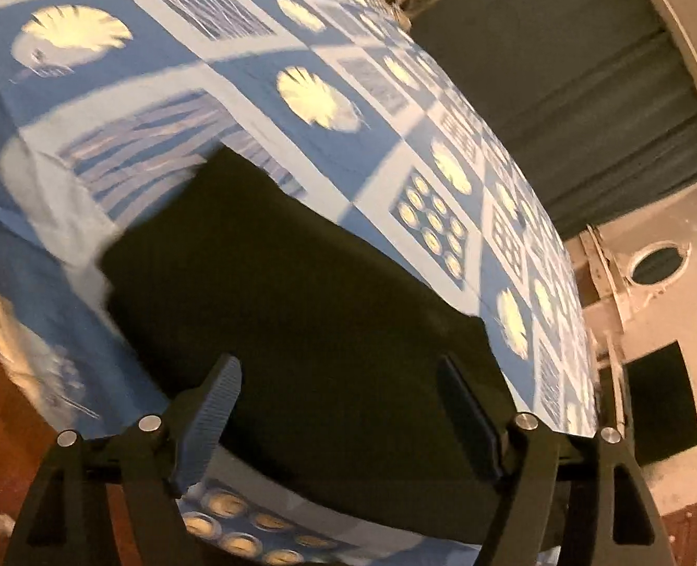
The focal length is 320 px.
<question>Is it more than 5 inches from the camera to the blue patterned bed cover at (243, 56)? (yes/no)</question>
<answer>Yes</answer>
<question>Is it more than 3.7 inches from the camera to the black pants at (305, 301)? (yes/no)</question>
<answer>Yes</answer>
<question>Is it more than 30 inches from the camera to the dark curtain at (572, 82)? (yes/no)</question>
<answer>Yes</answer>
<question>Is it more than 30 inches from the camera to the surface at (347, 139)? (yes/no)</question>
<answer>No</answer>
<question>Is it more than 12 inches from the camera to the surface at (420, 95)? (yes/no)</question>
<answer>Yes</answer>
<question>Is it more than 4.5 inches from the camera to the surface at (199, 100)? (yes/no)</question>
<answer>Yes</answer>
